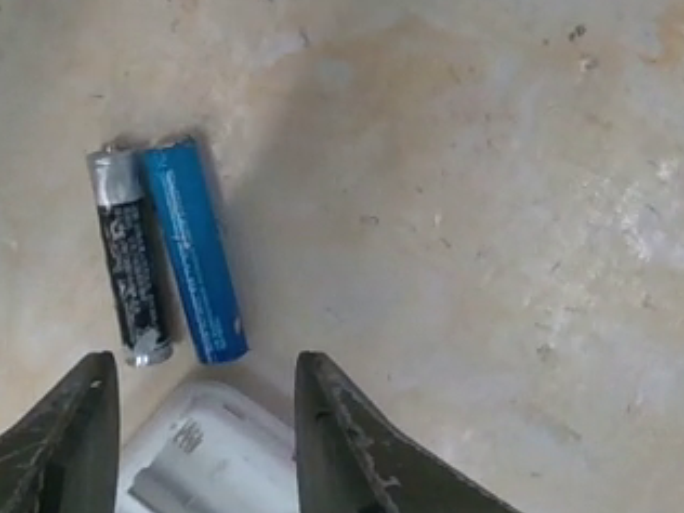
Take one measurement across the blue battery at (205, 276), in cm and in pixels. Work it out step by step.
Physical size ~ 4.2 cm
Opposite edges: (166, 144), (230, 360)
Apparent size = sqrt((230 - 166)**2 + (360 - 144)**2) = 225 px
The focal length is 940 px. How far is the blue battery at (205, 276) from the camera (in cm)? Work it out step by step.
Distance from the camera = focal length * physical size / apparent size = 940 * 4.2 / 225 = 17.5 cm
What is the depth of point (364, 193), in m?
0.17
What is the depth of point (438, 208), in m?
0.17
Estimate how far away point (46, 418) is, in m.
0.11
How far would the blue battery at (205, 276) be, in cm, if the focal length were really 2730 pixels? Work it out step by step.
Distance from the camera = focal length * physical size / apparent size = 2730 * 4.2 / 225 = 51.0 cm
